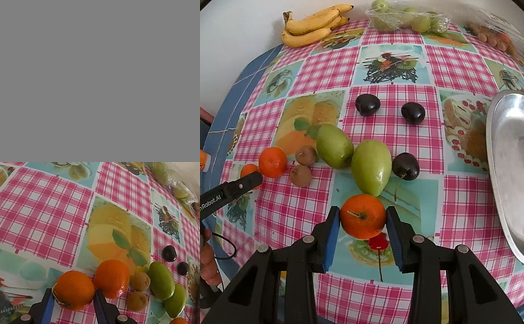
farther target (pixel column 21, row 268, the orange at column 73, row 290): Pixel column 21, row 268.
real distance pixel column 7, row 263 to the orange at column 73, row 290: 0.075 m.
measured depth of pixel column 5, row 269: 0.107 m.
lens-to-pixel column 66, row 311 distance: 0.119 m.
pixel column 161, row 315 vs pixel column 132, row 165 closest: Pixel column 161, row 315.
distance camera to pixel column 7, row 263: 0.110 m.
